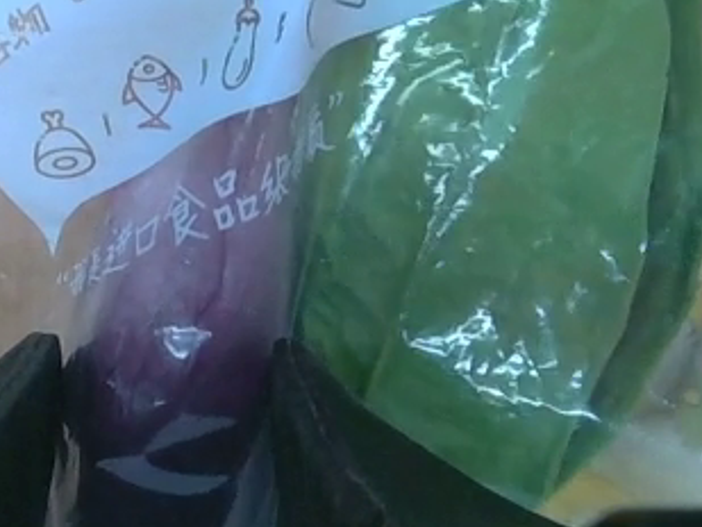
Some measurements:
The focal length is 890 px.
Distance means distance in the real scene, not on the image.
Question: What is the direct line distance between pixel (603,123) and pixel (437,216)? A rough figure will do.
Answer: 1 inch

Question: Tell me how far into the scene pixel (332,300) sits, measured from the camera. A rough figure will do.
Answer: 6 inches

Question: how much behind pixel (437,216) is pixel (678,446)
A rough figure will do.
Answer: 3 inches

